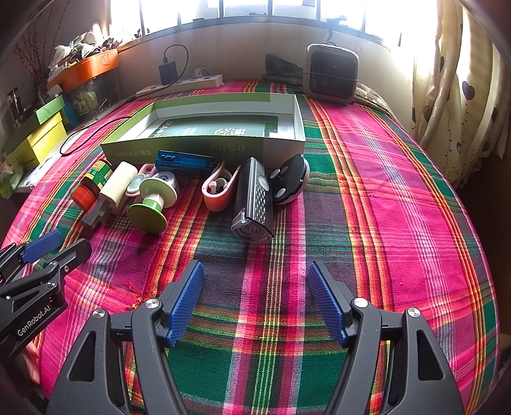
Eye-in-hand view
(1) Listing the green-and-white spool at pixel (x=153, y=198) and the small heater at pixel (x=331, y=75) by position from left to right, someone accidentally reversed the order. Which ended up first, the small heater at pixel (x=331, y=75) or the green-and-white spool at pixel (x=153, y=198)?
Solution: the small heater
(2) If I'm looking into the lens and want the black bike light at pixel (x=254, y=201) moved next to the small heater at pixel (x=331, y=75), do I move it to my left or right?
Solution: left
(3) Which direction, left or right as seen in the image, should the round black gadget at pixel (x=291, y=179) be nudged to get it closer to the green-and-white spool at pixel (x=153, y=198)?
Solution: left
